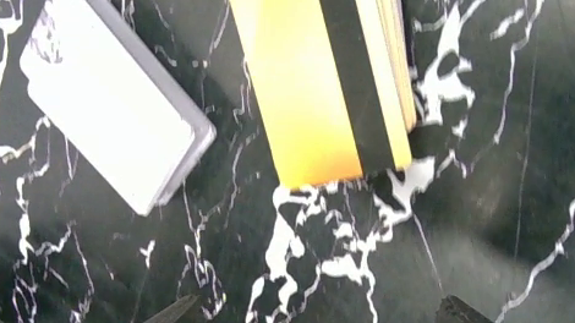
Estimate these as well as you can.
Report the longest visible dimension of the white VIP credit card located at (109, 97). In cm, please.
9.6
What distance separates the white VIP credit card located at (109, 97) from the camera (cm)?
23.1
